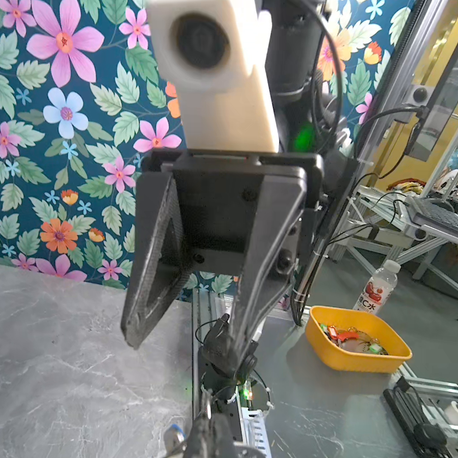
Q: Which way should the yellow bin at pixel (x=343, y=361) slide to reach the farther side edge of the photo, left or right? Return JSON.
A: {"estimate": "left"}
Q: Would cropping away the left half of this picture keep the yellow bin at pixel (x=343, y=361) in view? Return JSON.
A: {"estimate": "yes"}
